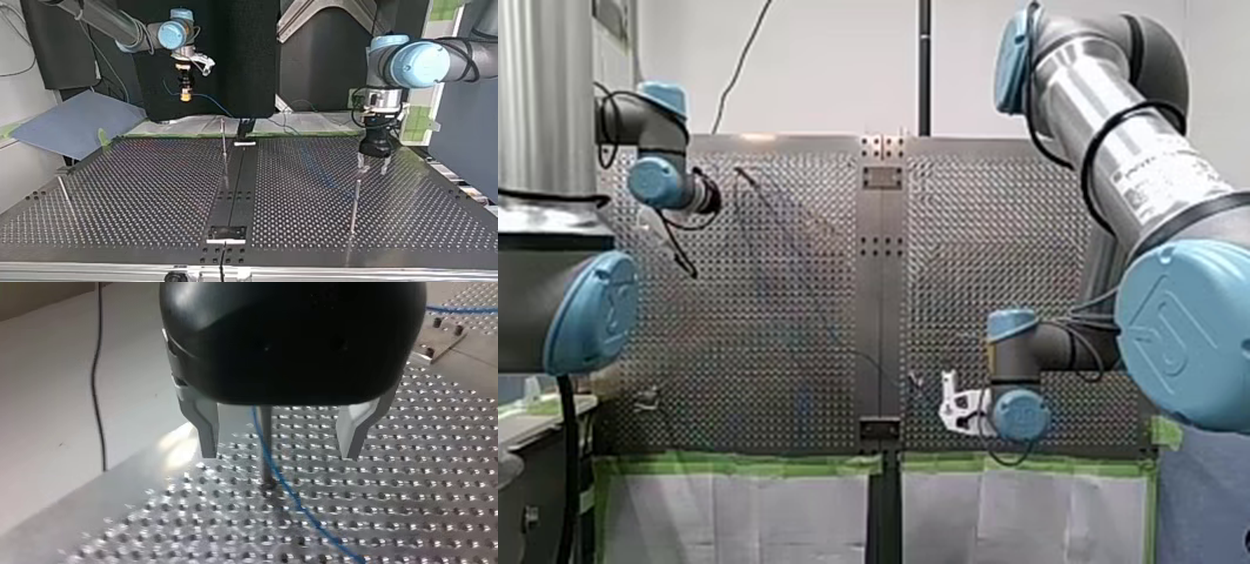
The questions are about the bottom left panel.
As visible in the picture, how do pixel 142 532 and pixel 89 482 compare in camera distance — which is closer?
pixel 142 532

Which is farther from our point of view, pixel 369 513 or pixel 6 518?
pixel 6 518

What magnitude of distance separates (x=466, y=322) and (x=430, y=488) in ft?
1.045

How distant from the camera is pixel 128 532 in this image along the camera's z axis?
0.943ft

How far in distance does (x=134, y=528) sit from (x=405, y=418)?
28.3 cm

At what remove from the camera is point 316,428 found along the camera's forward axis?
1.187ft

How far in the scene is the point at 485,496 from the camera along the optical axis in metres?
0.302

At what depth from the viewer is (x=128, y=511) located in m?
0.301

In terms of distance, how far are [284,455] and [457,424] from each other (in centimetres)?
17.9

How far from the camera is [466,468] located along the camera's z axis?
1.052 ft

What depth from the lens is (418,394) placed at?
395 mm

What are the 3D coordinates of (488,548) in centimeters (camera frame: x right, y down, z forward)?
(17.5, 8.6, 26.6)

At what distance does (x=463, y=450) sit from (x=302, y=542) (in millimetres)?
181

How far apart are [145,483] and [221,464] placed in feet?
0.230

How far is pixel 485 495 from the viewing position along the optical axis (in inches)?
11.86

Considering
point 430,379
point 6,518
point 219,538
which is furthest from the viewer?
point 430,379

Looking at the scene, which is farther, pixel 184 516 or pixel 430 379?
pixel 430 379

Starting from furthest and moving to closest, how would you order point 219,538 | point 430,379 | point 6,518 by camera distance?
point 430,379
point 6,518
point 219,538

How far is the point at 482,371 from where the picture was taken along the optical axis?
41.9 centimetres

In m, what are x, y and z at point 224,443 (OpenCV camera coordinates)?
(-0.028, 0.009, 0.351)

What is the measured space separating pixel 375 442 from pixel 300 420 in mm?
76

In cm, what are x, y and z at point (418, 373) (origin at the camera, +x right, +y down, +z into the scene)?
(19.5, -7.2, 42.2)

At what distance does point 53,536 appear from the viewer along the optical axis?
0.288 meters
